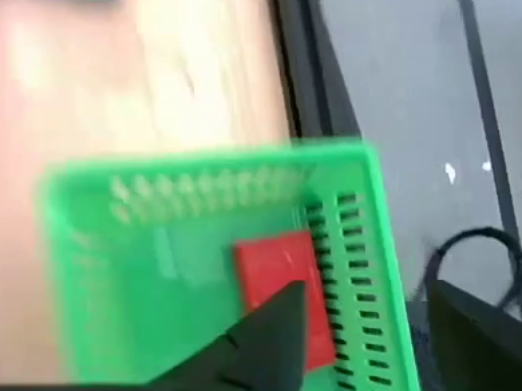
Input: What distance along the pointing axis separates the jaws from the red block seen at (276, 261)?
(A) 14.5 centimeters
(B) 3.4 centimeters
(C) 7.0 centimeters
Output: C
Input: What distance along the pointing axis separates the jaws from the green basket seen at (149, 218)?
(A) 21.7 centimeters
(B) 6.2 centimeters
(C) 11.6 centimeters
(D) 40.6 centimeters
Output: B
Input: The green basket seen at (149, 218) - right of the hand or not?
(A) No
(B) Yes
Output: A
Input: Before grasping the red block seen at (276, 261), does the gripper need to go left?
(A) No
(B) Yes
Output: B
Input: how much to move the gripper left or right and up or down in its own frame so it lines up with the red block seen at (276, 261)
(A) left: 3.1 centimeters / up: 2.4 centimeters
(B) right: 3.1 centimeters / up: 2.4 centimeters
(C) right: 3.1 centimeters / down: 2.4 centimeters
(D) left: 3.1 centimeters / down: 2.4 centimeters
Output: D
